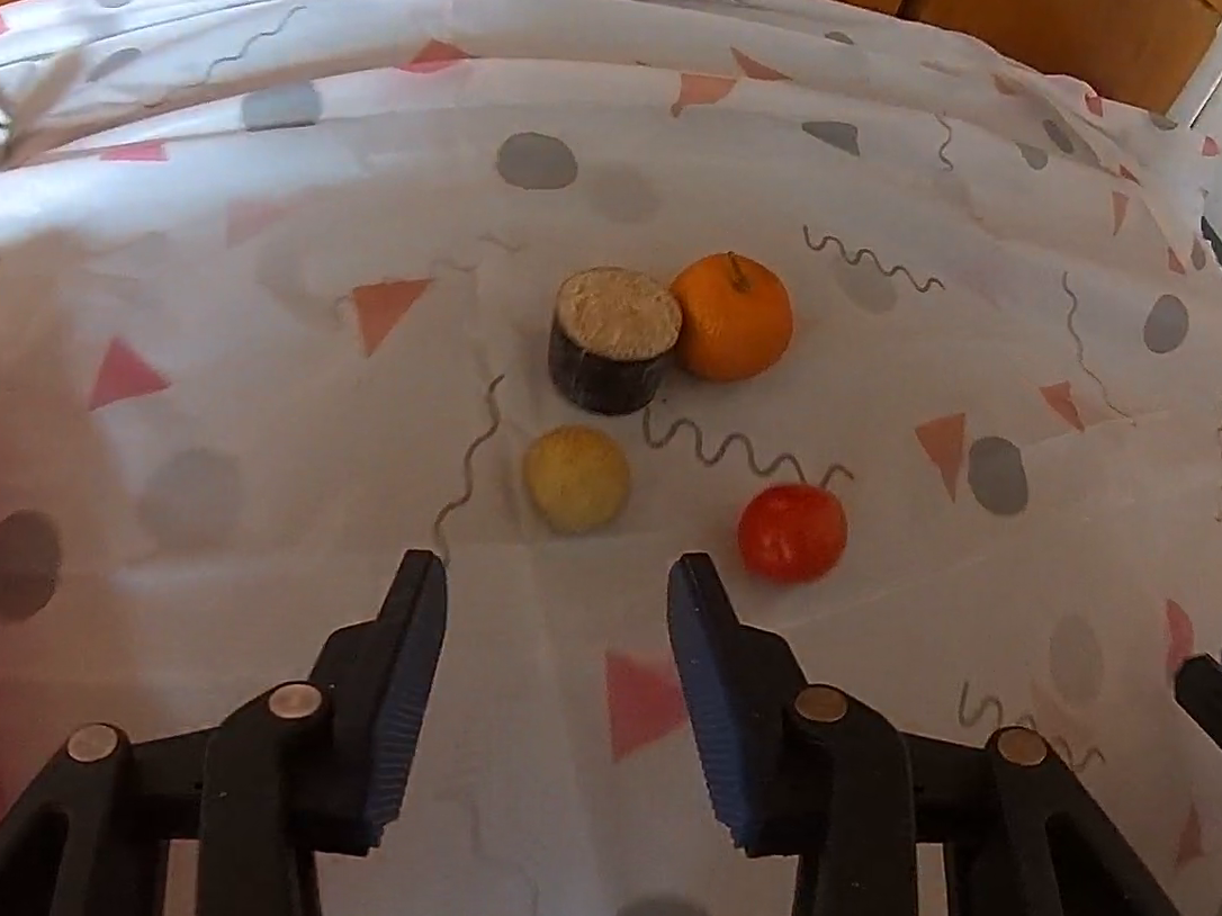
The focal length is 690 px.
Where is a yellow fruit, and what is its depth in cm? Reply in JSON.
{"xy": [577, 477], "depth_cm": 16.6}
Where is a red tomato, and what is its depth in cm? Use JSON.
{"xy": [791, 531], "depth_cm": 16.3}
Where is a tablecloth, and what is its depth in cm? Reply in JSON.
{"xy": [785, 167], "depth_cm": 27.2}
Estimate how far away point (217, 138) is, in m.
0.215
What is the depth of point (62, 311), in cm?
18.1
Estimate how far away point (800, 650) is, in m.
0.166
